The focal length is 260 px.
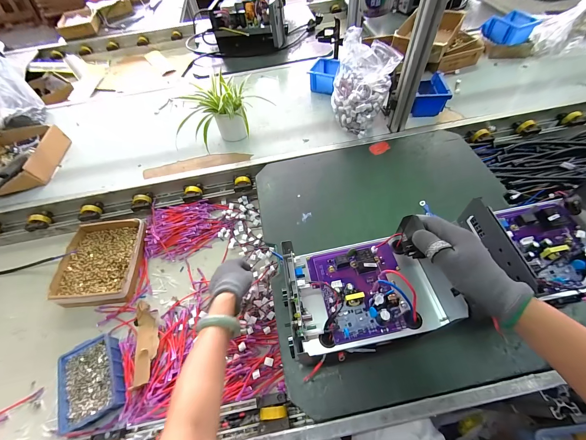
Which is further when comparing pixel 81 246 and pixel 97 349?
pixel 81 246

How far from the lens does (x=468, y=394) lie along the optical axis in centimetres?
40.9

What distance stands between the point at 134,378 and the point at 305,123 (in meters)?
0.79

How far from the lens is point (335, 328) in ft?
1.14

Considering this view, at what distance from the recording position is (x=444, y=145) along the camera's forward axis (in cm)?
70.2

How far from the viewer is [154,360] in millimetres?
542

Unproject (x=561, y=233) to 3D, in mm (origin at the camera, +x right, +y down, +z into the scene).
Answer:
(401, 20, 383)

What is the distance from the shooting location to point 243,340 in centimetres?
54.8

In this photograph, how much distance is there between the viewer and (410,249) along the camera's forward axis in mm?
367

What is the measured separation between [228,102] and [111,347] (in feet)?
2.11

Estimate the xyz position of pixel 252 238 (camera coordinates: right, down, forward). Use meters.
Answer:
(-0.110, 0.050, 0.692)

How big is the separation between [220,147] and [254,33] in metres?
0.61

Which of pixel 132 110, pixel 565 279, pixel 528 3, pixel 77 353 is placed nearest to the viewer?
pixel 565 279

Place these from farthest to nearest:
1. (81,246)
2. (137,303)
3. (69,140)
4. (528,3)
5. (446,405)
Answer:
(528,3), (69,140), (81,246), (137,303), (446,405)

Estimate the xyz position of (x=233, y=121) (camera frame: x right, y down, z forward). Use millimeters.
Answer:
(-170, -283, 733)

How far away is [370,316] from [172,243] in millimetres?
556

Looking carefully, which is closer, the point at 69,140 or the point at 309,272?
the point at 309,272

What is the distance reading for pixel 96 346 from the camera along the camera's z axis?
54.3 cm

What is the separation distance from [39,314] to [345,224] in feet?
2.55

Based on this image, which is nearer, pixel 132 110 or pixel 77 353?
pixel 77 353

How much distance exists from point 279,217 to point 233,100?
37.8 centimetres

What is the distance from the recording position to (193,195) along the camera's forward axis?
0.74 m

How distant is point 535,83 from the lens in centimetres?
92.8
